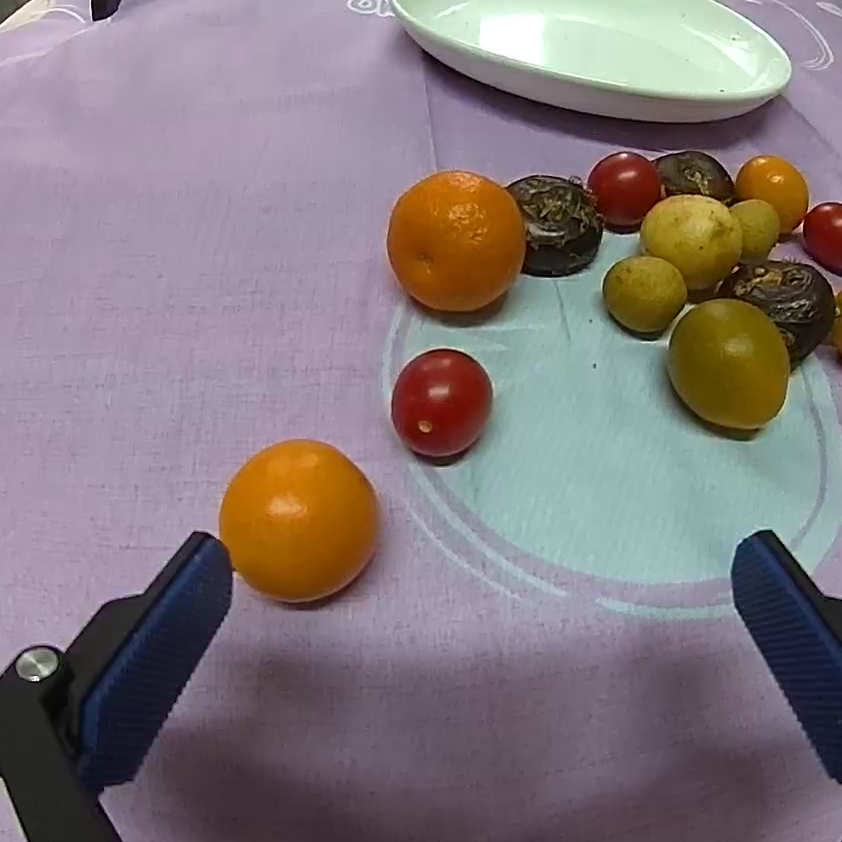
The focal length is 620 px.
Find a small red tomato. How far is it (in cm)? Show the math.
Pixel: (443, 390)
Edges: (441, 349), (441, 458)
Size in pixels = 458 - 349 = 109 px
Actual size ~ 2.9 cm
Distance = focal length * actual size / size in pixels = 620 * 2.9 / 109 = 16.5 cm
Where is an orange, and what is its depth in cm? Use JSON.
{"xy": [299, 512], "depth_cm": 12.5}
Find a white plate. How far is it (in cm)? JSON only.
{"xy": [571, 34], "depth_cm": 36.3}
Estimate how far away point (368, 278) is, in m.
0.214
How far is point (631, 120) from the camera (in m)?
0.303
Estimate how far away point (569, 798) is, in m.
0.114
